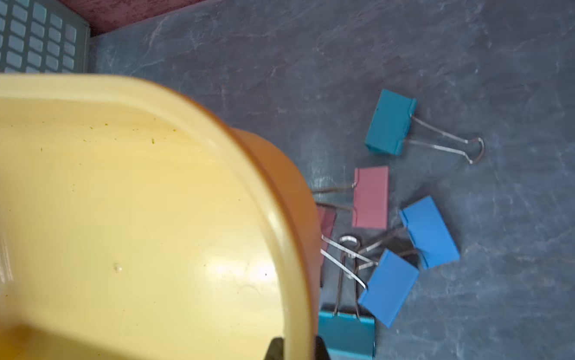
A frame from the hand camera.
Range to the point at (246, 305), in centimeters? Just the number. 13.8
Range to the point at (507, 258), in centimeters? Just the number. 23.3
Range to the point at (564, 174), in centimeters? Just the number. 23.0
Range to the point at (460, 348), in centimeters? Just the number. 23.3
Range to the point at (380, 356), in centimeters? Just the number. 25.3
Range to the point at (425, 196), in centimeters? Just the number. 26.5
